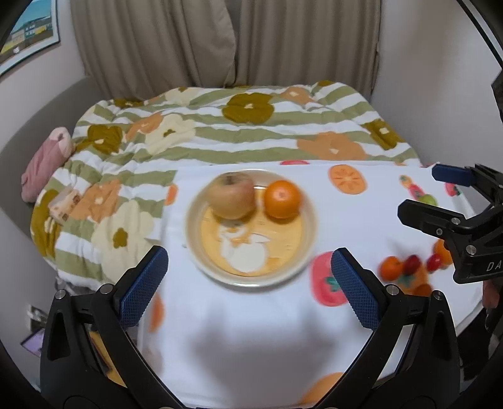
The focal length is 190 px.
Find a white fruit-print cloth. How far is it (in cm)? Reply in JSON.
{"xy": [251, 330], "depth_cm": 19.7}
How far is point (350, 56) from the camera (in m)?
0.990
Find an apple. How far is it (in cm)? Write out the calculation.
Position in the image: (232, 195)
Edges: (205, 200), (255, 194)
Size in pixels = sqrt((255 - 205)^2 + (200 - 194)^2) = 50 px
Physical size ≈ 7.2 cm
Distance from the camera = focal length * physical size / size in pixels = 190 * 7.2 / 50 = 27.4 cm
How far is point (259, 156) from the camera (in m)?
0.693
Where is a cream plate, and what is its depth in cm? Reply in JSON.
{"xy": [302, 252], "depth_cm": 24.6}
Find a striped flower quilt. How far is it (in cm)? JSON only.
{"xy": [220, 135], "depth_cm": 77.4}
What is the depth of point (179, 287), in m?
0.234
